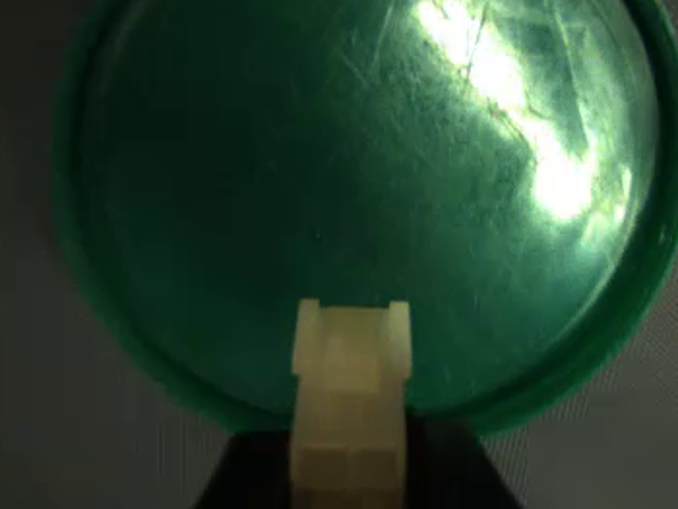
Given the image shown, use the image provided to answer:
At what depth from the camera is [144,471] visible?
205 millimetres

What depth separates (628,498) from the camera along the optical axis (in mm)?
210

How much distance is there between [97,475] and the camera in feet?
0.673

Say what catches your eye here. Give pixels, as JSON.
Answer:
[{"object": "white terminal", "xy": [347, 453]}]

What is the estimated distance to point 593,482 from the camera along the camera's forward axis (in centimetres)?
20.8
